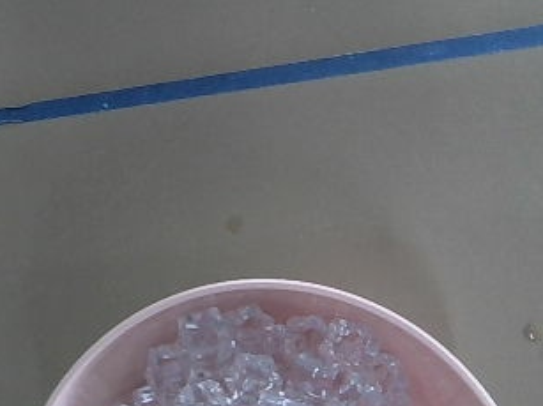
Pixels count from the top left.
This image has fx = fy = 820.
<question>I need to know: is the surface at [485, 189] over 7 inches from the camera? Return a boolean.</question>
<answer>True</answer>
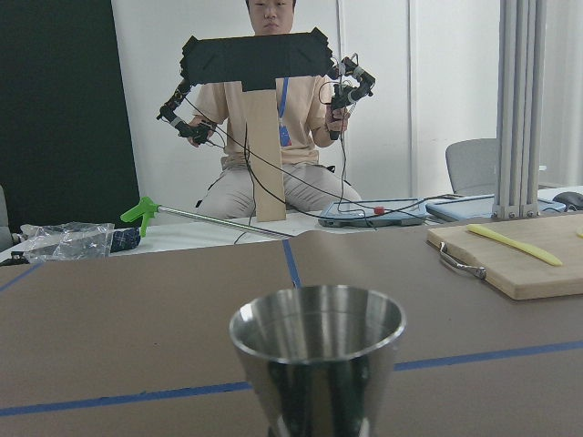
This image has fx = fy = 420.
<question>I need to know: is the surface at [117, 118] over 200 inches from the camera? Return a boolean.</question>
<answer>False</answer>
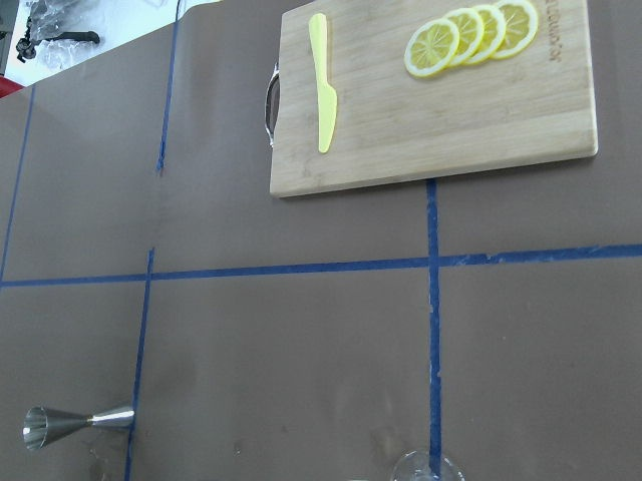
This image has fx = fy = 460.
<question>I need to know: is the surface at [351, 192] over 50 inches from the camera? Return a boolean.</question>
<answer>False</answer>
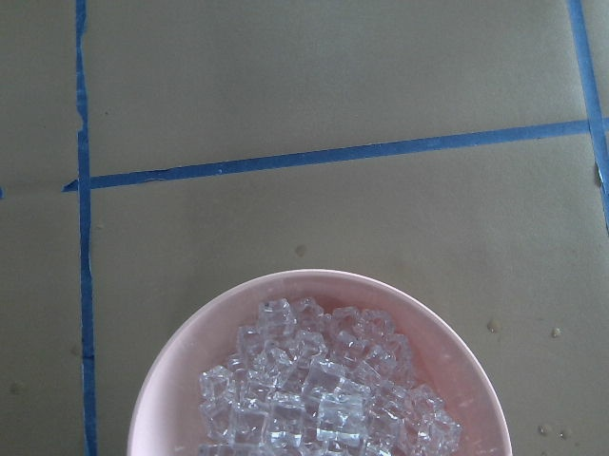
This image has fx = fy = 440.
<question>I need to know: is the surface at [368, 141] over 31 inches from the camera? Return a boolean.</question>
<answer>False</answer>
